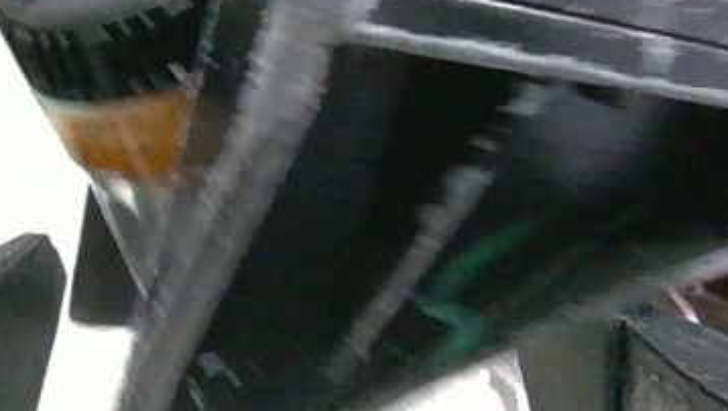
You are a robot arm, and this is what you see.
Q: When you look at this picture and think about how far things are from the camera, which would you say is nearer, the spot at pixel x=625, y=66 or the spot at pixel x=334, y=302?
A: spot at pixel x=625, y=66
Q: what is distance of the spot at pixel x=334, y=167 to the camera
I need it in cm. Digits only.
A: 8.1
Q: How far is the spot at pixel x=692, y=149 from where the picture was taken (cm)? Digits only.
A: 9.6
